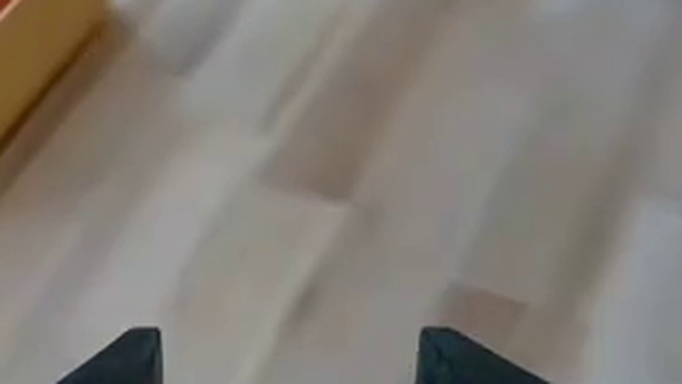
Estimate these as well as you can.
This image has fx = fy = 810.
### Estimate how far from the lens point 577,1 is.
Options: 34.1 centimeters | 16.6 centimeters | 23.8 centimeters
34.1 centimeters

### farther from camera: point 13,380 than point 164,151?
Options: Yes | No
No

### Which is farther out, point 587,320 or point 94,239?
Options: point 94,239 | point 587,320
point 94,239

### Camera-to-point 648,254 range?
Options: 26.1 centimeters | 53.8 centimeters | 12.7 centimeters | 6.2 centimeters
26.1 centimeters

### Are the camera and point 557,126 separated by more than 10 centimeters?
Options: Yes | No
Yes

### what's the real distance point 587,320 to point 13,380
Options: 29.4 centimeters | 18.3 centimeters
18.3 centimeters

